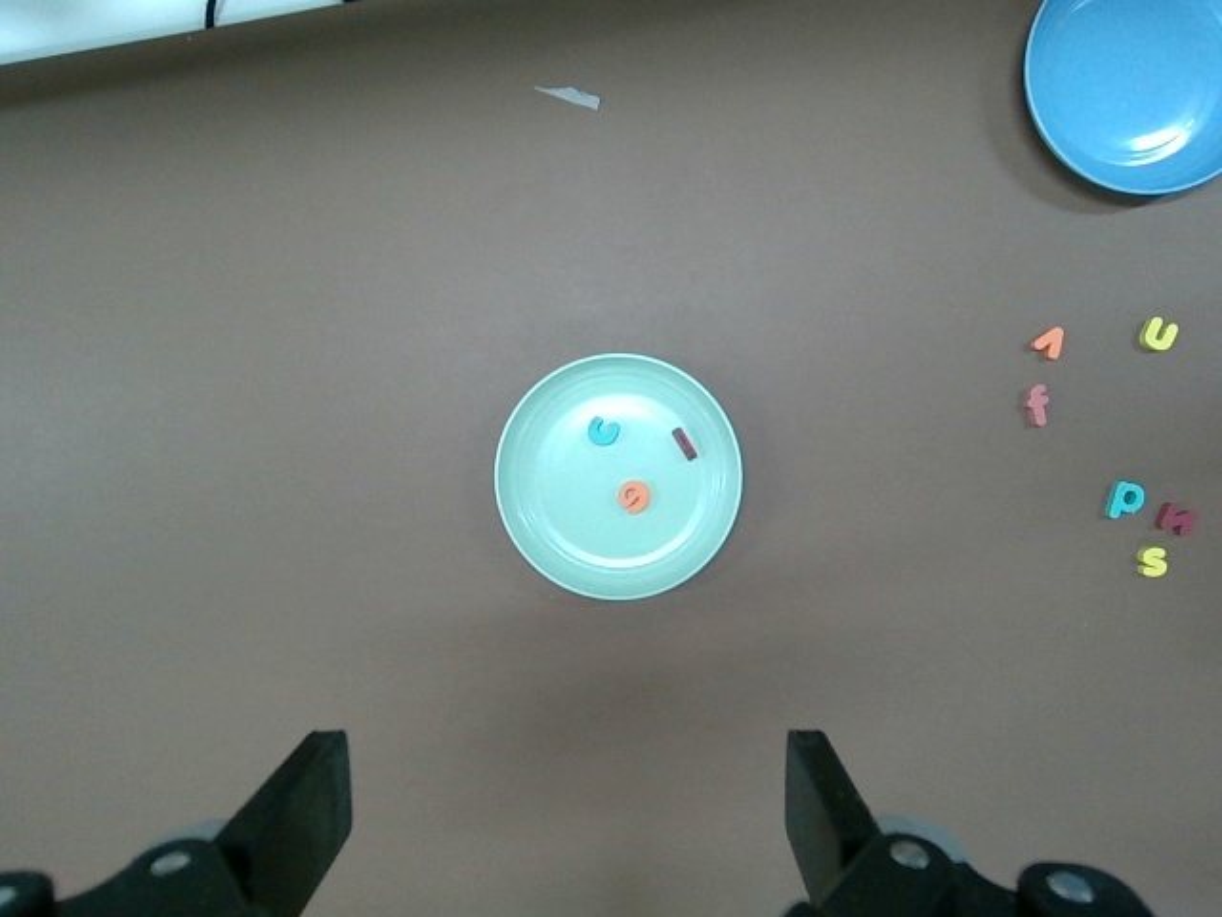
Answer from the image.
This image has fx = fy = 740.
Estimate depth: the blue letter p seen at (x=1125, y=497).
0.606 meters
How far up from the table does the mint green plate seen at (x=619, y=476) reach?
0.019 meters
